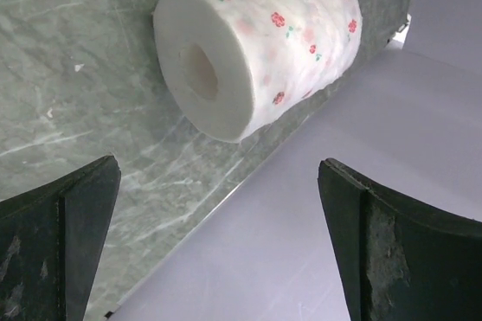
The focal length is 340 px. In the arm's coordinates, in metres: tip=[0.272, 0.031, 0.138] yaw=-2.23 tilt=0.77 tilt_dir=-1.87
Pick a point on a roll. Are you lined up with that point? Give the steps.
Roll: pixel (253, 38)
Where the gripper would land, going straight down: (94, 59)
Offset right in the image ≈ 0.058 m
Offset up in the image ≈ 0.026 m
Image right, in the arm's axes = (cos(yaw), sin(yaw)) = (cos(-2.23), sin(-2.23)) = (-0.612, -0.790)
Image up, in the arm's axes = (-sin(yaw), cos(yaw)) = (0.790, -0.612)
Move = offset right · image right + offset up · image up = 0.058 · (-0.612, -0.790) + 0.026 · (0.790, -0.612) = (-0.015, -0.062) m
New position = tip + move = (0.272, 0.031) + (-0.015, -0.062) = (0.257, -0.031) m
Length of the move = √((-0.015)² + (-0.062)²) = 0.064 m
Lined up (within 0.02 m)? 0.064 ≥ 0.02, so no
